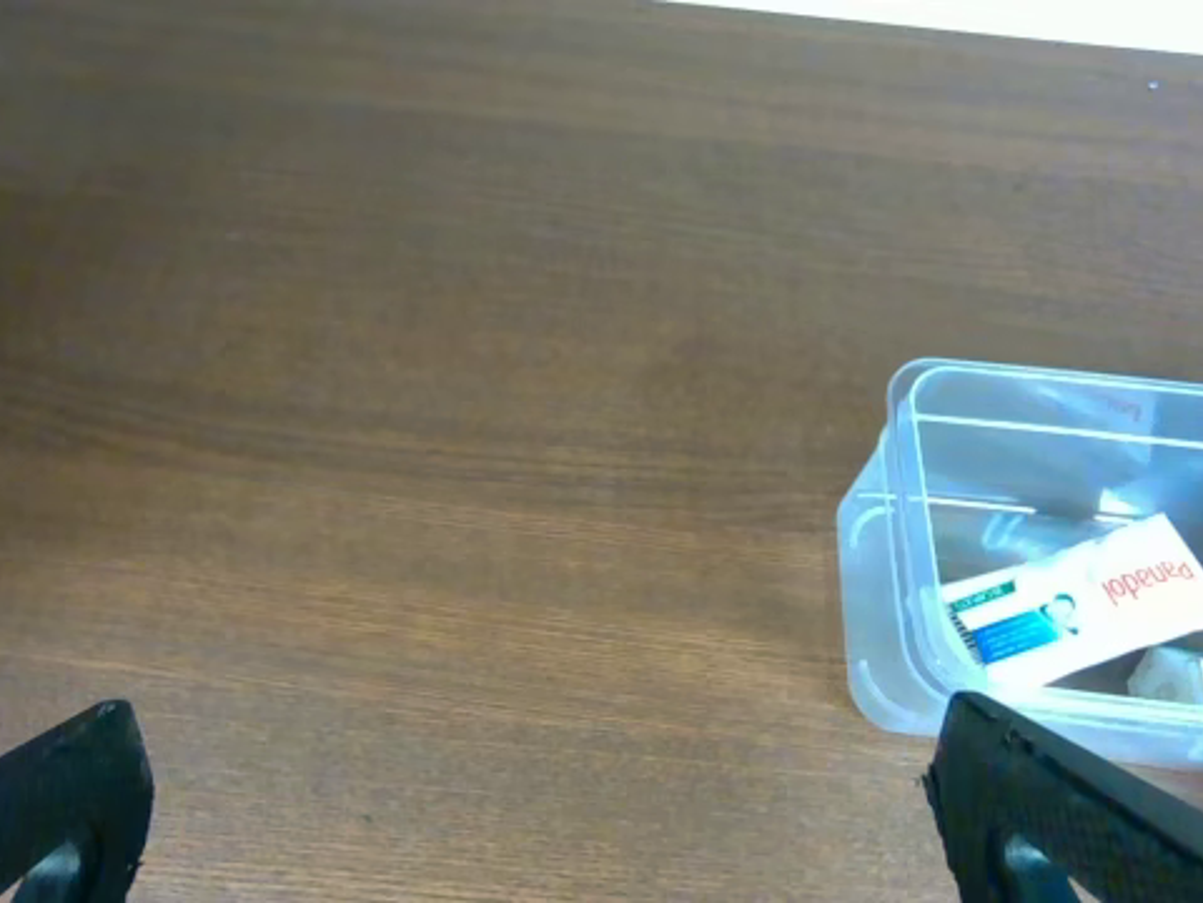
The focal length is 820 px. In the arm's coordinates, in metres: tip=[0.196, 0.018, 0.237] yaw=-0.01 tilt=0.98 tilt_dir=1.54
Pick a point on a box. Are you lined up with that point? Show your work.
Box: pixel (1028, 455)
Going straight down, the gripper lands at: (520, 868)
Error right in the image ≈ 0.217 m
Error up in the image ≈ 0.162 m
Image right, in the arm's axes = (cos(yaw), sin(yaw)) = (cos(-0.01), sin(-0.01)) = (1.000, -0.010)
Image up, in the arm's axes = (-sin(yaw), cos(yaw)) = (0.010, 1.000)
Move = error right * image right + error up * image up = 0.217 * (1.000, -0.010) + 0.162 * (0.010, 1.000) = (0.219, 0.160) m
New position = tip + move = (0.196, 0.018) + (0.219, 0.160) = (0.415, 0.178) m
Length of the move = sqrt(0.219^2 + 0.160^2) = 0.271 m
Lined up (within 0.02 m)? 0.271 >= 0.02, so no
